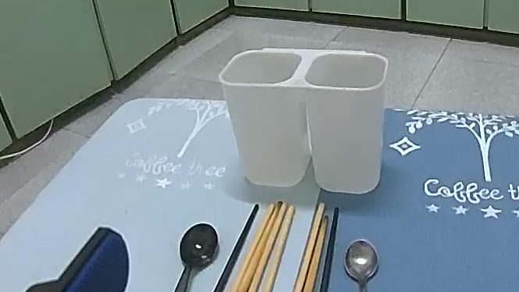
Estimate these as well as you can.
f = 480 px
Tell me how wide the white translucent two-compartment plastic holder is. ~0.143 metres
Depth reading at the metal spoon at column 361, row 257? ~0.388 metres
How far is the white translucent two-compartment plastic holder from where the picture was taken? ~0.435 metres
